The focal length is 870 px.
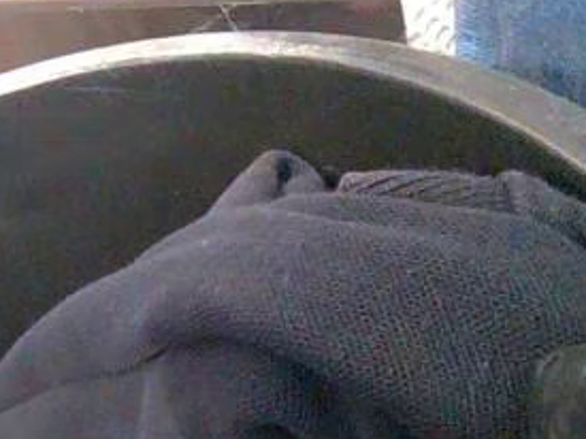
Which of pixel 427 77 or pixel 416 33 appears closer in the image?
pixel 427 77

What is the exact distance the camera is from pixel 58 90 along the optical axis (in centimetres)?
22.6

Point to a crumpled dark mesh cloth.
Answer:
(318, 427)

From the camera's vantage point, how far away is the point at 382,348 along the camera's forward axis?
0.108 m

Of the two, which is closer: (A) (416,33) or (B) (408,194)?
(B) (408,194)

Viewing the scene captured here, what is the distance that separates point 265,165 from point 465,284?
7.7 cm

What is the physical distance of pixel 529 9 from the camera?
10.29 inches

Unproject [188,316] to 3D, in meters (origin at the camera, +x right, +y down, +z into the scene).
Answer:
(-0.016, 0.014, 0.127)

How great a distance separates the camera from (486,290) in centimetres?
10.9

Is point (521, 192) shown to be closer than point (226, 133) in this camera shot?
Yes

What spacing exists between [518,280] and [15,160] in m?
0.170

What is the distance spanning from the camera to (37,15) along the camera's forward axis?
0.580 meters

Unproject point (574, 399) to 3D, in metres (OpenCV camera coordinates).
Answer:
(0.029, 0.019, 0.095)

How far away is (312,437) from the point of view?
11.7 cm

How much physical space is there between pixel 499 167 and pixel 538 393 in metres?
0.060

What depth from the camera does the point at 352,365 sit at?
0.359 feet

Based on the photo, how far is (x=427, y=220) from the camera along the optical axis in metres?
0.126
